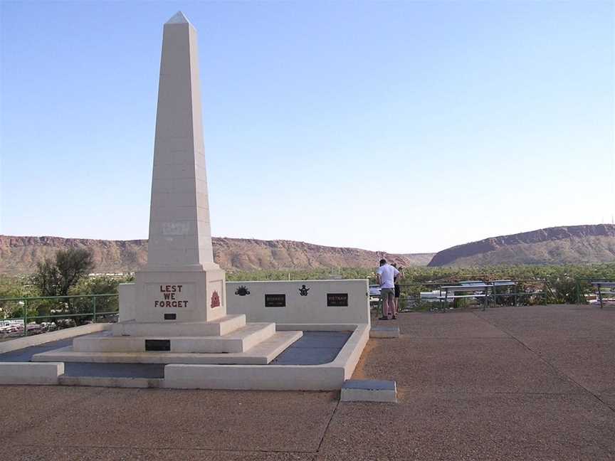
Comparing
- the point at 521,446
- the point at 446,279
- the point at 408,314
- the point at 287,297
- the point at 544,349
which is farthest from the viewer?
the point at 446,279

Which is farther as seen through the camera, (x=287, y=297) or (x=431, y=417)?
(x=287, y=297)

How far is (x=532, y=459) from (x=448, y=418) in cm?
127

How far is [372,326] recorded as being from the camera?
47.5 feet

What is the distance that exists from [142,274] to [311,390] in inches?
172

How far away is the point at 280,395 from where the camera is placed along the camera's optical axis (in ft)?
23.5

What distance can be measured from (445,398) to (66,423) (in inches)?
166

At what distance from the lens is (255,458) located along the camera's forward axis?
4.89 meters

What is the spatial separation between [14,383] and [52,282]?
72.4 ft

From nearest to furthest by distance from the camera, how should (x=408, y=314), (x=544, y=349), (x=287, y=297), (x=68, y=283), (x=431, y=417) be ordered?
(x=431, y=417)
(x=544, y=349)
(x=287, y=297)
(x=408, y=314)
(x=68, y=283)

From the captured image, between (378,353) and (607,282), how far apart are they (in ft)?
32.9

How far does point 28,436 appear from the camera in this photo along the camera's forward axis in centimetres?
568

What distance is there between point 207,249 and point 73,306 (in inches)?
606

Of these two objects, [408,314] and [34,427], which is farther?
[408,314]

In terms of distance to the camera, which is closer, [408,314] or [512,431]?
[512,431]

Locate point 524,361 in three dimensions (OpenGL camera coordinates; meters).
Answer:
(3.44, -2.06, -9.05)

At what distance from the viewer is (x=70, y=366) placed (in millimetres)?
9047

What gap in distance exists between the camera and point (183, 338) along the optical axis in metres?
9.56

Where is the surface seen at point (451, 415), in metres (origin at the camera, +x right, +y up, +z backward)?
(1.52, -1.95, -6.03)

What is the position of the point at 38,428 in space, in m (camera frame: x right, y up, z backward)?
(-2.79, -2.06, -5.94)

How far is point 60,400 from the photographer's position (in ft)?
23.3

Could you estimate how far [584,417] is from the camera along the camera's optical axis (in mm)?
5824

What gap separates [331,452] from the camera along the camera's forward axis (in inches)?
196
